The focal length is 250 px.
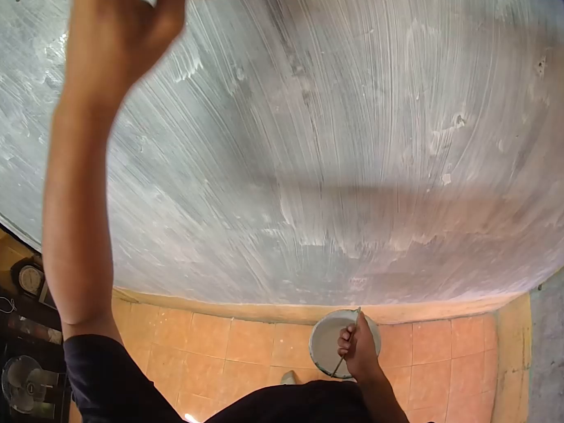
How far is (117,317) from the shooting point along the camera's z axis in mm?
1598

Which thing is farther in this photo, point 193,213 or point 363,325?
point 193,213

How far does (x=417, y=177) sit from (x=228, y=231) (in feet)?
1.39

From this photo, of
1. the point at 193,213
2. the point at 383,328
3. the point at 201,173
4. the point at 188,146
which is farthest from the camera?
the point at 383,328

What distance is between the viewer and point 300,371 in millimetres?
1304

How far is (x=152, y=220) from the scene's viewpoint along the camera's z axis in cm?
56.8

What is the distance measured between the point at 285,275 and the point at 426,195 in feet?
1.73

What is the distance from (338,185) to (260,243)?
283mm

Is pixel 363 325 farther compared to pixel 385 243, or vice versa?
pixel 385 243

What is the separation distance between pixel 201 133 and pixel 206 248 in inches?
16.06

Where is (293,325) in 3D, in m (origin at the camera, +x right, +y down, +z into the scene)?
(0.090, 0.717, 1.480)

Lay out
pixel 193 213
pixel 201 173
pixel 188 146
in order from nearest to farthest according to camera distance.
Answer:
pixel 188 146 → pixel 201 173 → pixel 193 213

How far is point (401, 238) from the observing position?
0.56m

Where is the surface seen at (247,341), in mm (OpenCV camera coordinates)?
(-207, 840, 1461)

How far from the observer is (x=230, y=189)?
45.9cm

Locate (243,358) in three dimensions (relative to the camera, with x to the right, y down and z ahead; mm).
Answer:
(-222, 931, 1384)

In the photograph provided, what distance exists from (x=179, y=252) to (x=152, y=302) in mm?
1188

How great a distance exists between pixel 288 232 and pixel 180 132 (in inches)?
12.75

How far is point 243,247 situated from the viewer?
0.66 meters

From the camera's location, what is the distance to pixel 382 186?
41.6cm

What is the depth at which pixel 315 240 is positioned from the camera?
58.8 cm

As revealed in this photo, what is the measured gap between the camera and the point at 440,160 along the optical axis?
347 mm
